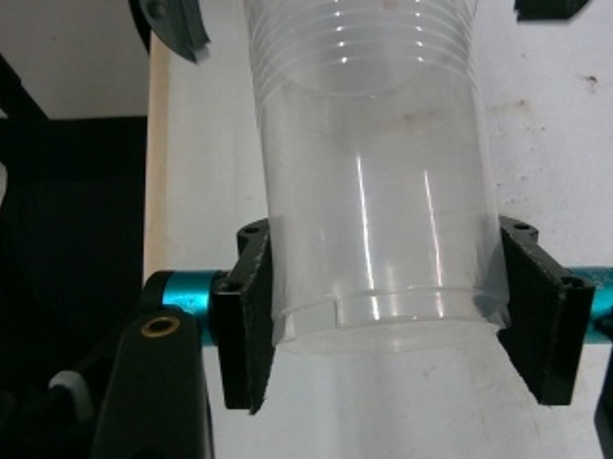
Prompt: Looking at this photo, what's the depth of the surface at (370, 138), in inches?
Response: It's roughly 3.0 in from the lens.

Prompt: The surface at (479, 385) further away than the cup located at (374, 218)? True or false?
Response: true

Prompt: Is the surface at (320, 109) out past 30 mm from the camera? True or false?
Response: true

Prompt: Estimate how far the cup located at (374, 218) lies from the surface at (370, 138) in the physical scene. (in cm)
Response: ~1.6 cm

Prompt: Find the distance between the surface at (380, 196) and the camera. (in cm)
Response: 7.3 cm from the camera.

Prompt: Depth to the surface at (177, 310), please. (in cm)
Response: It's about 7.2 cm away.

